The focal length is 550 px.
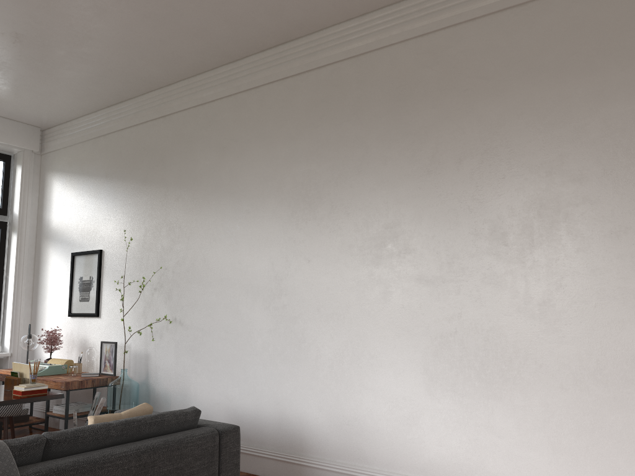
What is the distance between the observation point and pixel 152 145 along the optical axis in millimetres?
6316

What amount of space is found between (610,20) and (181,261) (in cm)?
435

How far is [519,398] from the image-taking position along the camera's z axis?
12.1 feet

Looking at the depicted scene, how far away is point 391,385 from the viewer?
14.0 feet

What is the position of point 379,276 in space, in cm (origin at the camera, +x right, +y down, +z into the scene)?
(50, 22, 442)

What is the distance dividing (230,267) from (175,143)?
5.51 feet

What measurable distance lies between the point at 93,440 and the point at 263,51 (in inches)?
151

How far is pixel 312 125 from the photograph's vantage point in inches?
196

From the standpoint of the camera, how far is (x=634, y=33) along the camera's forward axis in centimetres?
351

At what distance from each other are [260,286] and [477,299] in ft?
6.78

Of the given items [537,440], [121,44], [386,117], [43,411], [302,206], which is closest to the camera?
[537,440]

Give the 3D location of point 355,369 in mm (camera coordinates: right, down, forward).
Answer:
(305, 968, 4468)

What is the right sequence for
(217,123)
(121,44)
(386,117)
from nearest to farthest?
(386,117)
(121,44)
(217,123)

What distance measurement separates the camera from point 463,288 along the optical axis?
13.1 ft

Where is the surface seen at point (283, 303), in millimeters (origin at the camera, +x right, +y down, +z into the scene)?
(-311, 483, 4971)

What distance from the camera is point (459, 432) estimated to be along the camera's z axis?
3.92 metres

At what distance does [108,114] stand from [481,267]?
201 inches

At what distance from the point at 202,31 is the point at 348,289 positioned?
8.88 ft

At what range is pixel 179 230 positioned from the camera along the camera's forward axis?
19.3ft

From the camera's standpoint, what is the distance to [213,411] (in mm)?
5349

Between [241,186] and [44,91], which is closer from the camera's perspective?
[241,186]

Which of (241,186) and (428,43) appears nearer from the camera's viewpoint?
(428,43)

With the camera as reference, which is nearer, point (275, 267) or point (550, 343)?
point (550, 343)
